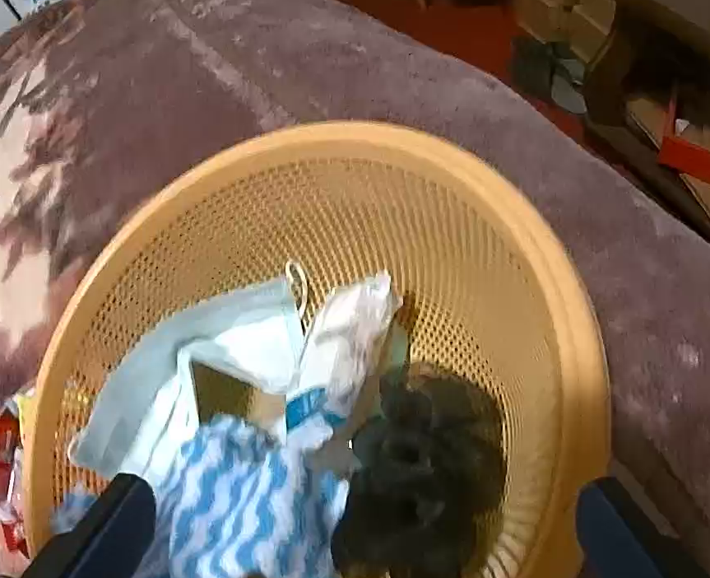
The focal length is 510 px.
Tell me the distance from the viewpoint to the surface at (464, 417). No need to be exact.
roughly 202 mm
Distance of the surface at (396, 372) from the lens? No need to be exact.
roughly 224 mm
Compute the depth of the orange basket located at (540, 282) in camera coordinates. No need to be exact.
roughly 150 mm
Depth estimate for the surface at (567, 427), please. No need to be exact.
roughly 127 mm
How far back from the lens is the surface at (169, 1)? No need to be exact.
roughly 666 mm
